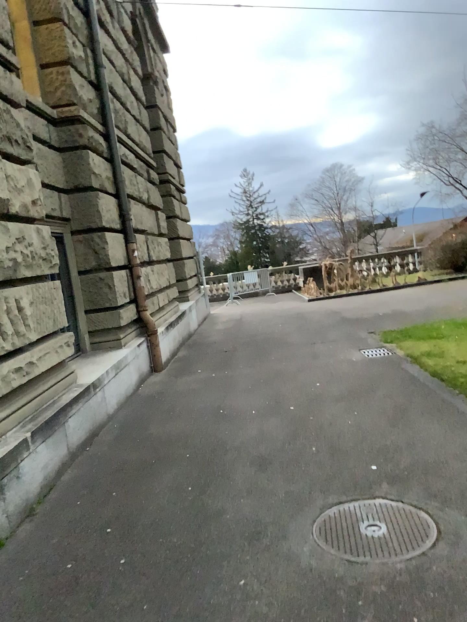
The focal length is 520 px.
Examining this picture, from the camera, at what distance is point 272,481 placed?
11.5 ft

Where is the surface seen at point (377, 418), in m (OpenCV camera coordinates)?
(1.26, 0.99, 4.50)

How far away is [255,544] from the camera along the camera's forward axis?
9.03 feet

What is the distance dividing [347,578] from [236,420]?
2595 mm

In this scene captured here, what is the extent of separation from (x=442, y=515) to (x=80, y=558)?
1977 millimetres

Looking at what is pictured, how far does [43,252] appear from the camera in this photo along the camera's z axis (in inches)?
179

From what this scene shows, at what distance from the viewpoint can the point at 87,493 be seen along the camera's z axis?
3.58m

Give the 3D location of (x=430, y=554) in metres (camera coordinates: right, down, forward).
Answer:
(0.96, 1.21, 2.50)

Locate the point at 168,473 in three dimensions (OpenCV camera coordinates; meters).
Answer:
(-0.47, 1.25, 3.80)

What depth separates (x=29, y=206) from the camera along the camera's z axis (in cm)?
438

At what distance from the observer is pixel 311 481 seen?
345 centimetres

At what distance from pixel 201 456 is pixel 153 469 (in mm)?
396

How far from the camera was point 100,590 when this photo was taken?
248 centimetres

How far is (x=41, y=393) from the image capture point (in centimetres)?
415

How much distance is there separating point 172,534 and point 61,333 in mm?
2441

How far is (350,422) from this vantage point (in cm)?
447
